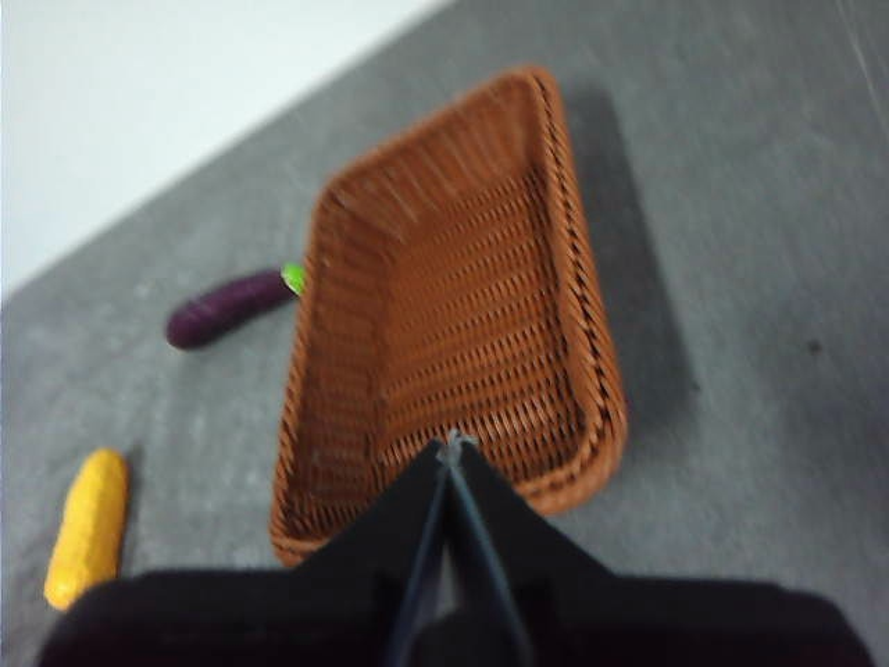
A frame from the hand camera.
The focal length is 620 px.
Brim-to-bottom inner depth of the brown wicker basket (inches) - 2.1 inches
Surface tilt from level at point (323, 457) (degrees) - 70°
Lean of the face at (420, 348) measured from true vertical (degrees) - 87°
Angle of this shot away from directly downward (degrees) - 46°
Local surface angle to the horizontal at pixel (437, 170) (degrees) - 78°
